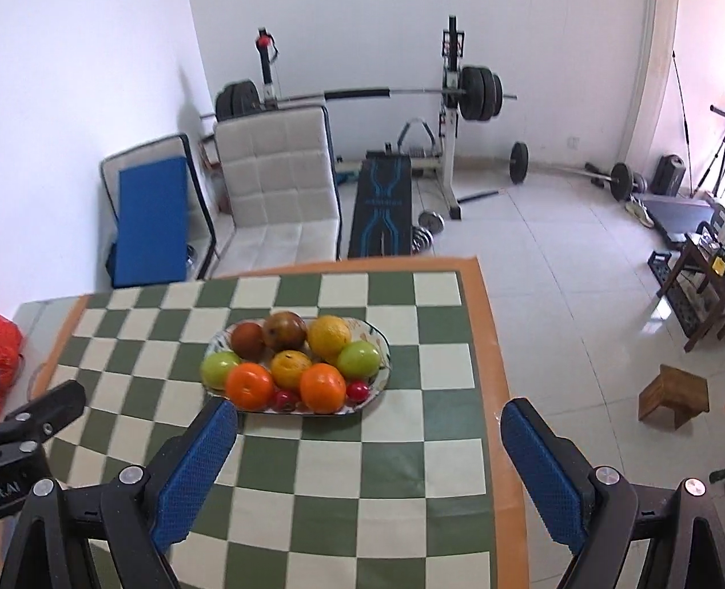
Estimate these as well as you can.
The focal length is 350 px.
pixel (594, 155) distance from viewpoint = 2.16 m.
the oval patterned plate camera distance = 0.46 m.
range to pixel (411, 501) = 0.37 m.
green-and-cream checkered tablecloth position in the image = (399, 487)
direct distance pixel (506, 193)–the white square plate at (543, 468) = Not in this picture.
